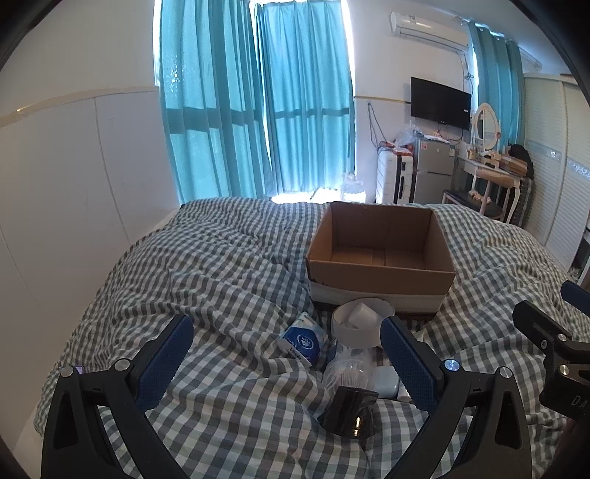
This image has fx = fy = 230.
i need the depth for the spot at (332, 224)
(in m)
0.465 m
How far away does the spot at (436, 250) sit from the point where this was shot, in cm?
34.0 cm
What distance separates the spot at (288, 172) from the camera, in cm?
244.3 cm
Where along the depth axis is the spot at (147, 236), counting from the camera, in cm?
52.0 cm
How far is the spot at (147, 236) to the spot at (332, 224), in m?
0.469 m
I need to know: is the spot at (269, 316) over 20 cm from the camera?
Yes
